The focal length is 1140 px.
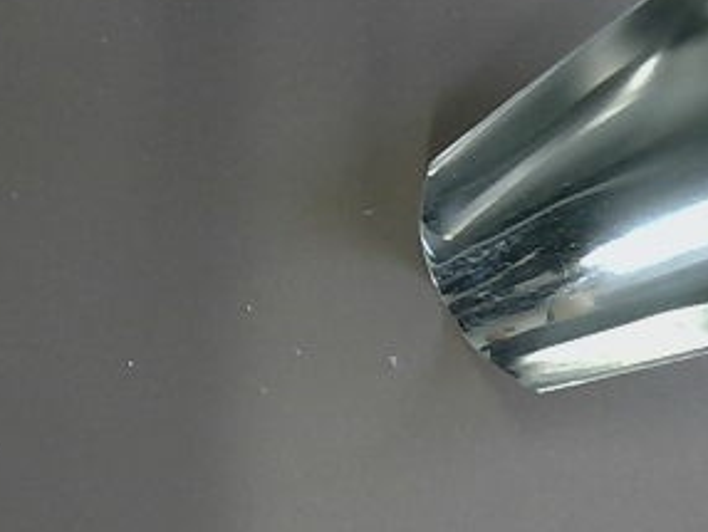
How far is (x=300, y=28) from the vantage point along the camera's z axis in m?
0.333

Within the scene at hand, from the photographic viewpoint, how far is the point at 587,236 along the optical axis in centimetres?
31.1

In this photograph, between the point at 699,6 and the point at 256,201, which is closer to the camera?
the point at 699,6

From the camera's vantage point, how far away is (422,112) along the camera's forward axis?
0.332 meters

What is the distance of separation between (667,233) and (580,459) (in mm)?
73

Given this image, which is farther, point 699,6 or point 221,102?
point 221,102

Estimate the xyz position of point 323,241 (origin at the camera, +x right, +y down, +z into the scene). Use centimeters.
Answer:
(-0.9, -0.7, 33.4)

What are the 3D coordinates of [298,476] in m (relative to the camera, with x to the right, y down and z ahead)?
(-0.016, 0.062, 0.336)

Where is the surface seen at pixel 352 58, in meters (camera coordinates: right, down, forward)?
(0.000, -0.058, 0.332)

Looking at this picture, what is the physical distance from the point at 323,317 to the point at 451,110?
2.76 inches

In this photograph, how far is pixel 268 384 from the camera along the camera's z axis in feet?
1.101

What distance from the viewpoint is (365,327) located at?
1.095 ft

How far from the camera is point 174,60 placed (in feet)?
1.099

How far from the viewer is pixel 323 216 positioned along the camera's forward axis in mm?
334

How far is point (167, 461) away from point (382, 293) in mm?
80

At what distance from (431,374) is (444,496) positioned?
0.036 m

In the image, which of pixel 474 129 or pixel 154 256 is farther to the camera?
pixel 154 256

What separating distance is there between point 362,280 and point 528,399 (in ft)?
0.196

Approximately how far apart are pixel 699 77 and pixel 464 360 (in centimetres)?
10.2

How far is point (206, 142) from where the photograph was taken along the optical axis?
335 millimetres

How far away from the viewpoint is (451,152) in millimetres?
313
